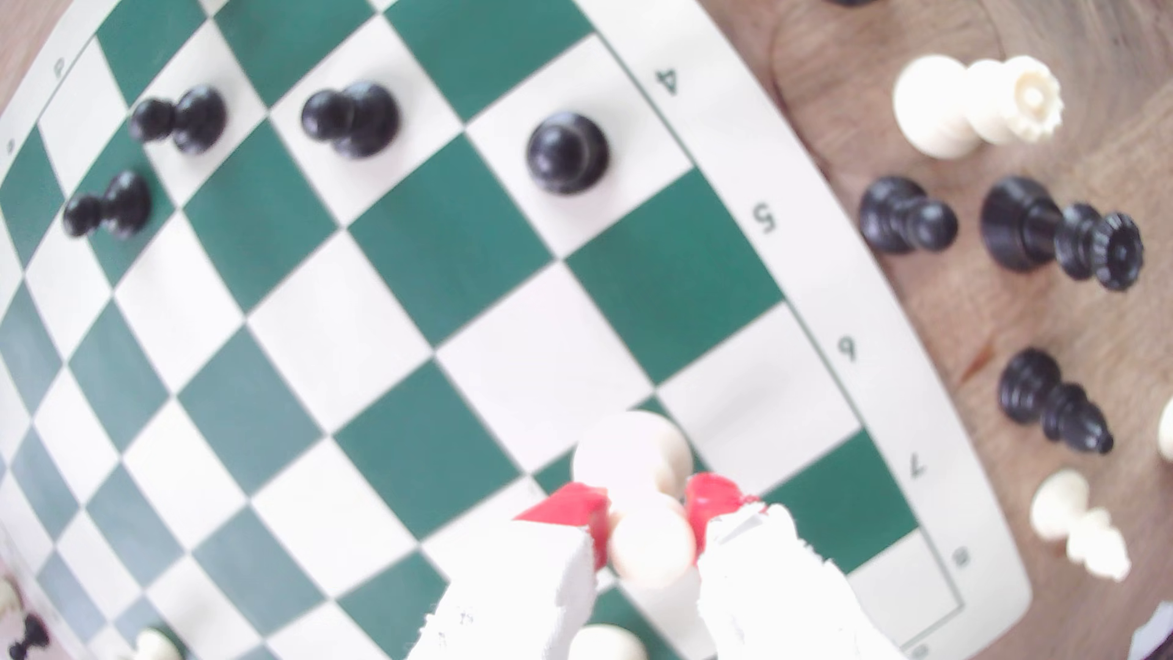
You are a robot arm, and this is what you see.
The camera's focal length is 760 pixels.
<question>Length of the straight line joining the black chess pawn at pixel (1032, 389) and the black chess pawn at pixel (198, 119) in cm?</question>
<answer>It's about 21.7 cm.</answer>
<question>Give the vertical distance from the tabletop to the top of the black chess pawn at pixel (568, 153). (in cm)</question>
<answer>It reaches 3.0 cm.</answer>
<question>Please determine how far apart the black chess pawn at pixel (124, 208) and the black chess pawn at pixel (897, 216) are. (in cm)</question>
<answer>Just about 19.1 cm.</answer>
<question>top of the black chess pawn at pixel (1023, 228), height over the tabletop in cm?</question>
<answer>It reaches 5.0 cm.</answer>
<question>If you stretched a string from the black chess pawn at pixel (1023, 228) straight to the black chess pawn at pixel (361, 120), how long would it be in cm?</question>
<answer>Looks like 15.1 cm.</answer>
